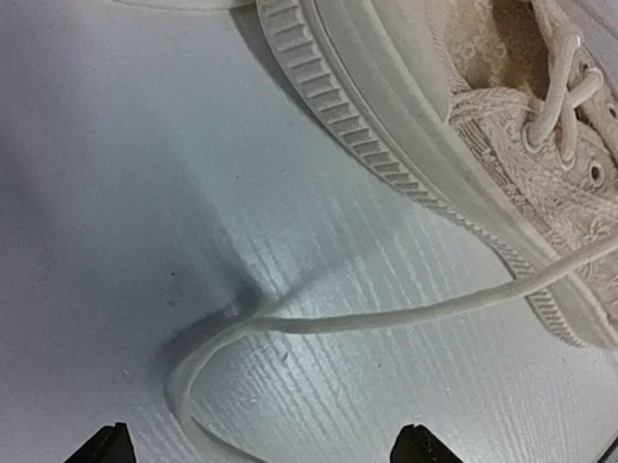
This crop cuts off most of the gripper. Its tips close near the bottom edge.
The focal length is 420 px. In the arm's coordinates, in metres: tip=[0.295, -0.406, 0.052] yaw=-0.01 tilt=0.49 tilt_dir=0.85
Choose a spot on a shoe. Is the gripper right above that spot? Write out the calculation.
Shoe: at (435, 56)
Where the gripper would land: (224, 374)
Offset right in the picture ≈ 0.048 m
Offset up in the picture ≈ 0.097 m
Picture right, in the arm's axes = (cos(yaw), sin(yaw)) = (cos(-0.01), sin(-0.01)) = (1.000, -0.010)
Picture up, in the arm's axes = (-sin(yaw), cos(yaw)) = (0.010, 1.000)
Move = offset right * picture right + offset up * picture up = 0.048 * (1.000, -0.010) + 0.097 * (0.010, 1.000) = (0.049, 0.097) m
Goal = tip + move = (0.295, -0.406) + (0.049, 0.097) = (0.344, -0.309) m
Length of the move = sqrt(0.049^2 + 0.097^2) = 0.109 m
Lined up (within 0.02 m)? 0.109 >= 0.02, so no
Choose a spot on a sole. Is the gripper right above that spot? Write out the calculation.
Sole: at (299, 41)
Where the gripper would land: (224, 374)
Offset right in the picture ≈ 0.019 m
Offset up in the picture ≈ 0.105 m
Picture right, in the arm's axes = (cos(yaw), sin(yaw)) = (cos(-0.01), sin(-0.01)) = (1.000, -0.010)
Picture up, in the arm's axes = (-sin(yaw), cos(yaw)) = (0.010, 1.000)
Move = offset right * picture right + offset up * picture up = 0.019 * (1.000, -0.010) + 0.105 * (0.010, 1.000) = (0.020, 0.105) m
Goal = tip + move = (0.295, -0.406) + (0.020, 0.105) = (0.315, -0.301) m
Length of the move = sqrt(0.020^2 + 0.105^2) = 0.107 m
Lined up (within 0.02 m)? 0.107 >= 0.02, so no
